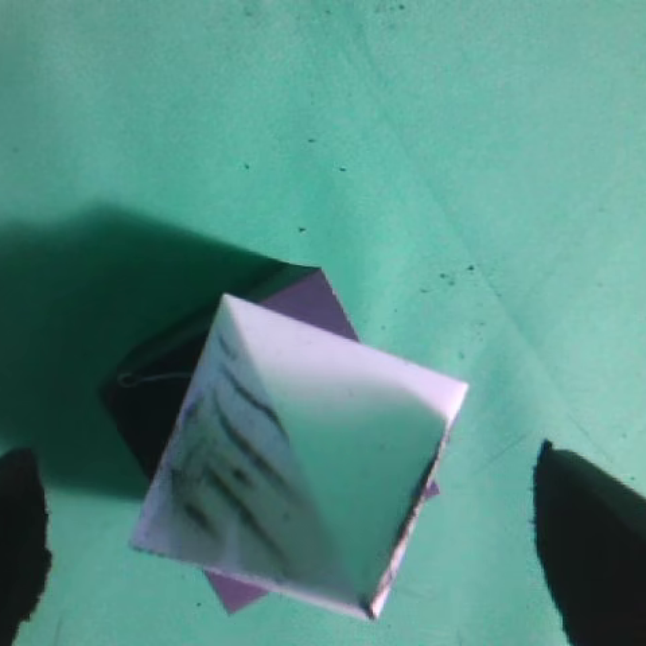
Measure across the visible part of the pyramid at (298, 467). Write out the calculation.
Physical size: about 4.9 cm
Endpoints: (254, 586), (347, 339)
Size in the image = sqrt((347 - 254)^2 + (586 - 339)^2) = 264 px
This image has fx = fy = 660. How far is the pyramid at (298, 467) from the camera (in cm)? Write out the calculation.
Depth = focal length * physical size / size in the image = 660 * 4.9 / 264 = 12.3 cm
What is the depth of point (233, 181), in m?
0.22
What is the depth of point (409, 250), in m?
0.23
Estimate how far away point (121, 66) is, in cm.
21.7
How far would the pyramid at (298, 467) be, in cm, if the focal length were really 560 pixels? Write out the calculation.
Depth = focal length * physical size / size in the image = 560 * 4.9 / 264 = 10.4 cm
